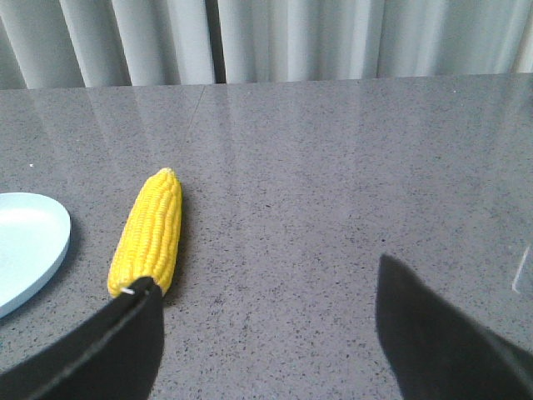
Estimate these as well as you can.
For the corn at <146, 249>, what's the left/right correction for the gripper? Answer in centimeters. Left: 10.1 centimeters
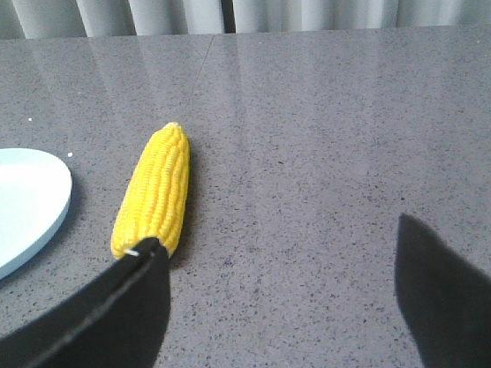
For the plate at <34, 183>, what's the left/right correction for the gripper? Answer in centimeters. Left: 24.2 centimeters
